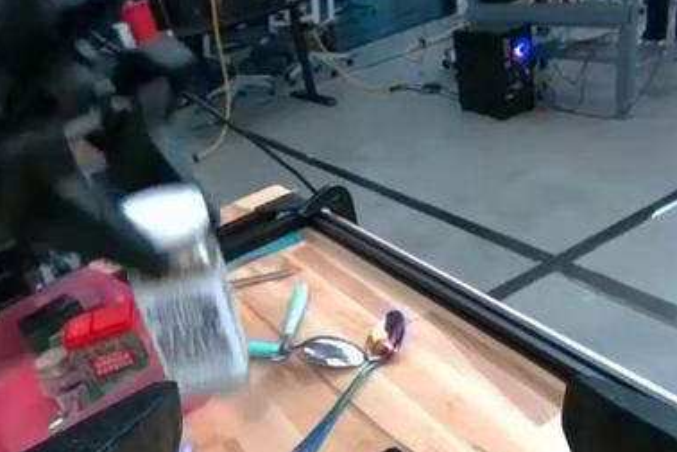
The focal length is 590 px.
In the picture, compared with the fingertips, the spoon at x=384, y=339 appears higher.
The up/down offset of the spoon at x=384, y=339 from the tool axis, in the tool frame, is 14.7 cm down.
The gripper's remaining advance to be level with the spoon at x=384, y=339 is 37.7 cm.
